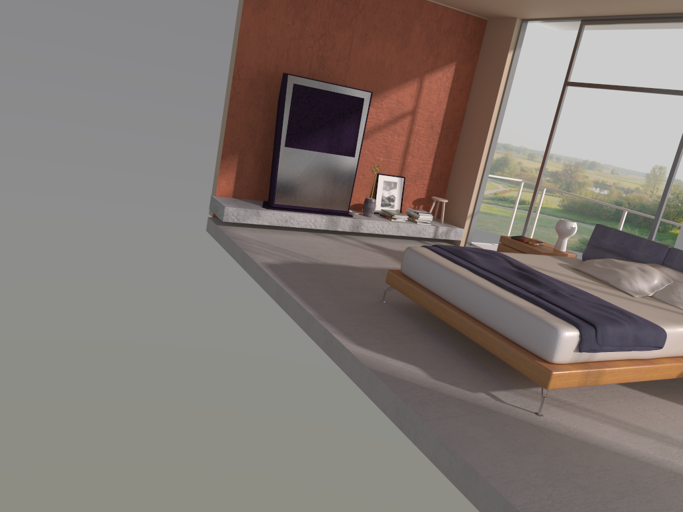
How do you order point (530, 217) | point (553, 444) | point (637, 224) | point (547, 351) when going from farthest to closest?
point (637, 224) → point (530, 217) → point (547, 351) → point (553, 444)

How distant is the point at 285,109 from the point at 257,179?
101 cm

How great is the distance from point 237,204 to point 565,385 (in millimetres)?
4433

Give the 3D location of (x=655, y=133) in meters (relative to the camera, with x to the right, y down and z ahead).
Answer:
(12.23, -4.76, 23.00)

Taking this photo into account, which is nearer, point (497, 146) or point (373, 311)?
point (373, 311)

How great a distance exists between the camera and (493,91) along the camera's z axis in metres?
8.10

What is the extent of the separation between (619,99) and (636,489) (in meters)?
23.1

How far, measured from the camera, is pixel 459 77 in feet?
27.4

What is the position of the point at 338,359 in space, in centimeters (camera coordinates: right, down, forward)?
(-2, 75, 429)

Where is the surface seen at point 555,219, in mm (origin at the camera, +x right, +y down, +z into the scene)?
(8852, -1501, 24418)

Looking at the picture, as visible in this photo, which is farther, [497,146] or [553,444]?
[497,146]

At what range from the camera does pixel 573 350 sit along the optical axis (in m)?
3.80

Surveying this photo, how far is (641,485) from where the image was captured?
3180mm

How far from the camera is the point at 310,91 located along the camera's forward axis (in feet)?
22.9

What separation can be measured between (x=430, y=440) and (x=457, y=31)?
21.0 feet

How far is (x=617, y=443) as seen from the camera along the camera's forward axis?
359 centimetres

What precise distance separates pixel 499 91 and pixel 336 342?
16.9 ft

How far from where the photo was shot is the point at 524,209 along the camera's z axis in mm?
24587

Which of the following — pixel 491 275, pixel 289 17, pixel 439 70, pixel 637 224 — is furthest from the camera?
pixel 637 224

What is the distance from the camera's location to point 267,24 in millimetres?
6892

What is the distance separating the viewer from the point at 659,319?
439cm

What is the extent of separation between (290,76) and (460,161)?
3.02m
